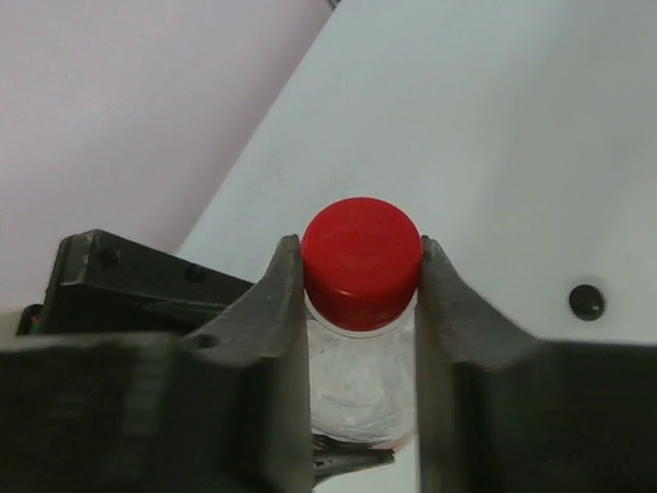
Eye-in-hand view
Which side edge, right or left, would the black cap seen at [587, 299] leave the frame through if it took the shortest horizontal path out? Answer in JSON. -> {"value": "right"}
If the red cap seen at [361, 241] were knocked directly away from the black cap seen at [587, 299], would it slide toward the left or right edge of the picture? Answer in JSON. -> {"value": "left"}
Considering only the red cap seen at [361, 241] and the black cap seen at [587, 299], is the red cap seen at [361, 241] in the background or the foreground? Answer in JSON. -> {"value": "the foreground"}
